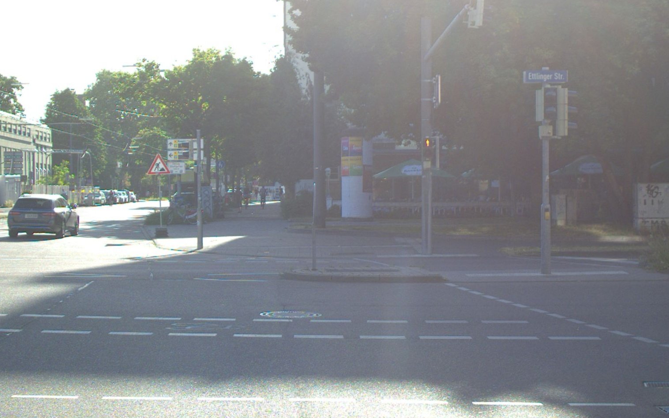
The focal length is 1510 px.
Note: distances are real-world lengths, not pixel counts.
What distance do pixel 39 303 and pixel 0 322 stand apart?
2.66m

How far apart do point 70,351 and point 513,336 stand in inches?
198

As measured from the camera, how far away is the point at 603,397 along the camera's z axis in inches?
473

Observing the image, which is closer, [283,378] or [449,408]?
[449,408]

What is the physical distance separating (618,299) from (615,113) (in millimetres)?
22475

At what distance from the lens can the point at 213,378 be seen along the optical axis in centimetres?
1281

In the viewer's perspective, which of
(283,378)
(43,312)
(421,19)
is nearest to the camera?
(283,378)

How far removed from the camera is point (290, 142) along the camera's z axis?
73451mm

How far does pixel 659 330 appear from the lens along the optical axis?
57.3 ft

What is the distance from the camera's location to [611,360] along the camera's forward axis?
14552mm

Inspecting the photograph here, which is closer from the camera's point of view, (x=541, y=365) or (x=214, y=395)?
(x=214, y=395)

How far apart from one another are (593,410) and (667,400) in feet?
2.97

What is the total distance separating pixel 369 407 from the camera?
11.2m

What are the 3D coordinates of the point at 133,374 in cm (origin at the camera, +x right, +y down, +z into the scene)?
(-173, 141, 1293)

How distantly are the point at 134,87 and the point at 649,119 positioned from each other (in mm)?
38089

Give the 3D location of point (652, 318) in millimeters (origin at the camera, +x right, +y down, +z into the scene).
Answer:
(3926, 1346, 18736)

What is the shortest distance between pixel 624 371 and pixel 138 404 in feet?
15.9

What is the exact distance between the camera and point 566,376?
13.5 m

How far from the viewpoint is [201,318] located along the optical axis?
1843 centimetres

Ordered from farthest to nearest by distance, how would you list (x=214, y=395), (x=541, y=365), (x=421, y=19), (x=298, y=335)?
(x=421, y=19)
(x=298, y=335)
(x=541, y=365)
(x=214, y=395)

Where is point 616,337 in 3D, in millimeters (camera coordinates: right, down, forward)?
(3103, 1407, 16690)

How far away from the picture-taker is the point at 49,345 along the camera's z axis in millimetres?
15096
